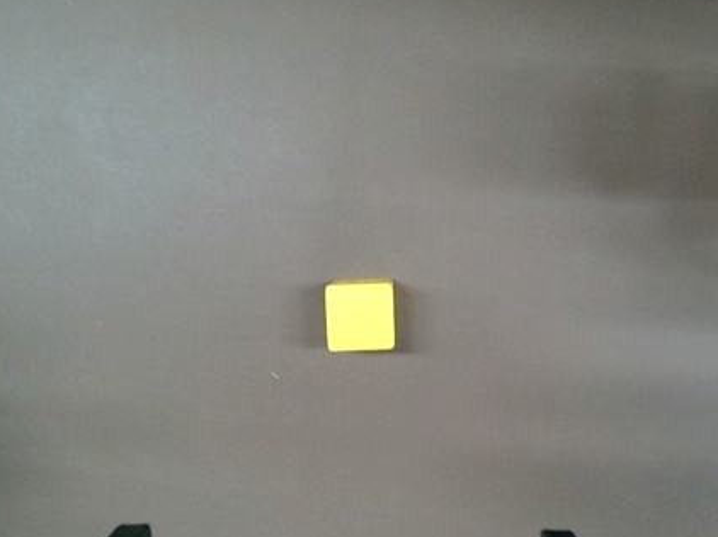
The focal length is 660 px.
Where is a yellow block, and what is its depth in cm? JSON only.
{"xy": [359, 305], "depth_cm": 48.4}
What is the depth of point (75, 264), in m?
0.534
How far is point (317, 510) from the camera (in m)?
0.555
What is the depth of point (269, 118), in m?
0.520
